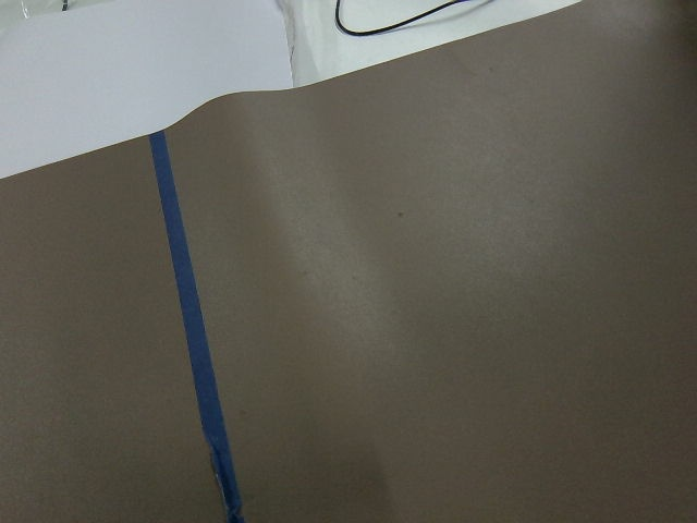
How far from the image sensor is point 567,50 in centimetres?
32.7

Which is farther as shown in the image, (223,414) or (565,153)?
(565,153)

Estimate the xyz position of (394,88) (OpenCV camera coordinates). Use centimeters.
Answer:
(2.9, -11.2, 32.4)

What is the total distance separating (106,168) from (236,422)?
18.3 centimetres

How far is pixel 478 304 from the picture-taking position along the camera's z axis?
25.0 centimetres

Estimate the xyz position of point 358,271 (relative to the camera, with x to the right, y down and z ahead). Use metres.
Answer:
(0.005, 0.004, 0.264)

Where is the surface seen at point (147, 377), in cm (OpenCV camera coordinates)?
(-9.8, 5.5, 24.7)

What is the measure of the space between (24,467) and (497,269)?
24.4cm

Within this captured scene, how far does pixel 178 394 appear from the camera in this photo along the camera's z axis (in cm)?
24.1

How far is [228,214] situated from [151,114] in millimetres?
232

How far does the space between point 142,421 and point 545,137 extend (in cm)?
26.4

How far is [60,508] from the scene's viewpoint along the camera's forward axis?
0.222m

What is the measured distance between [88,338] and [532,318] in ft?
0.729

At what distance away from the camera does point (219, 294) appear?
264 millimetres

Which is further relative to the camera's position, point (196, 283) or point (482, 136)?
point (482, 136)

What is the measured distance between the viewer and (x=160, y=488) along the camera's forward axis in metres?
0.222

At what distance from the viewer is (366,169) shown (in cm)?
29.6

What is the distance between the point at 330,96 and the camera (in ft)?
1.066

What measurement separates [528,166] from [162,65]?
374 millimetres

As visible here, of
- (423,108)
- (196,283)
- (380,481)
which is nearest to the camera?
(380,481)

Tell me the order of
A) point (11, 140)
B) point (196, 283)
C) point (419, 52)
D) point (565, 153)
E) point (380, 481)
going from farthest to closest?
point (11, 140), point (419, 52), point (565, 153), point (196, 283), point (380, 481)

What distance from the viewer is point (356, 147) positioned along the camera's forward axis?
304 mm

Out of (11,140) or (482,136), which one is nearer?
(482,136)
